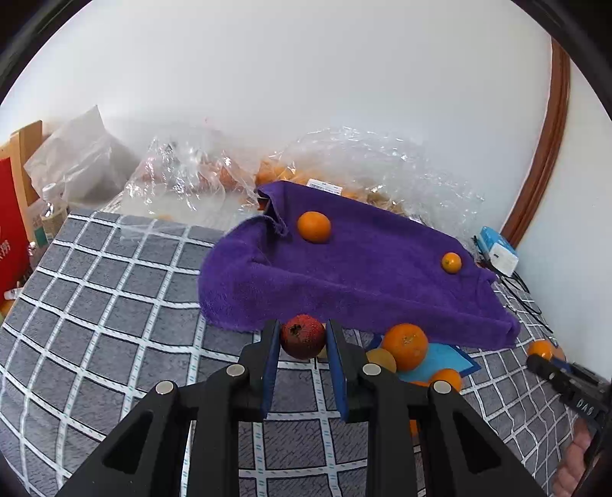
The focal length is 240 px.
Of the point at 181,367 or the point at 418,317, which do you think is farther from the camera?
the point at 418,317

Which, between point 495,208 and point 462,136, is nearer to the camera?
point 462,136

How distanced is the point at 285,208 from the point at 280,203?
22 mm

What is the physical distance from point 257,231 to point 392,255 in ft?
0.632

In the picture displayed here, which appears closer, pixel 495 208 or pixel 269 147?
pixel 269 147

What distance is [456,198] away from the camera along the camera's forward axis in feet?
1.326

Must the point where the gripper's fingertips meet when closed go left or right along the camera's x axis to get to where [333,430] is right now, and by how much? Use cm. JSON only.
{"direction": "right", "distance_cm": 2.0}

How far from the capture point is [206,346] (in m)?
0.146

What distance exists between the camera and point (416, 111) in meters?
0.372

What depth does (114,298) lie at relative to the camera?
14.7 centimetres

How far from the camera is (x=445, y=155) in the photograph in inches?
16.85

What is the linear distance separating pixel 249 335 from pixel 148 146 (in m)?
0.485

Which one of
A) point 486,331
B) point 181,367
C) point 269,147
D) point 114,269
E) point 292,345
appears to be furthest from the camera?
point 269,147

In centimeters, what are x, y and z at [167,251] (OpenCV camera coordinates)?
(-13.1, -1.3, 20.1)

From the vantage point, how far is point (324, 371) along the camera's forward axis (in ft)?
0.516

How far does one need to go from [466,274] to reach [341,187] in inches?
9.93

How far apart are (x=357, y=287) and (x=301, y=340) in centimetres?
14.1

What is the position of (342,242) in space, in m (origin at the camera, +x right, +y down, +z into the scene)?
(0.051, -0.028, 0.294)

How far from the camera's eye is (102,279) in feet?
0.501

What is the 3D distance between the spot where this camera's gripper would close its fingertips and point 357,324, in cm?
7.7

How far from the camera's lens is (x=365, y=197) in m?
0.398

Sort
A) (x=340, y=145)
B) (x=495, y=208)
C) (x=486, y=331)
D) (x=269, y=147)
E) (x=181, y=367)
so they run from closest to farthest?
(x=181, y=367) < (x=486, y=331) < (x=340, y=145) < (x=269, y=147) < (x=495, y=208)

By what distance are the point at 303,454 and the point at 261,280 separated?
0.119m

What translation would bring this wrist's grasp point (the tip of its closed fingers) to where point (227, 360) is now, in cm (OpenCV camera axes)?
(-5.0, 3.0, 1.3)

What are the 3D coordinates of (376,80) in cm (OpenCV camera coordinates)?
(14.6, -36.2, 33.6)

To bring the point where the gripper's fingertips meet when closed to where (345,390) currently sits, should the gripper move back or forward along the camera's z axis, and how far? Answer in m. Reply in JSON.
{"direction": "back", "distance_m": 0.063}

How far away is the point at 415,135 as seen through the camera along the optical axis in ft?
1.328
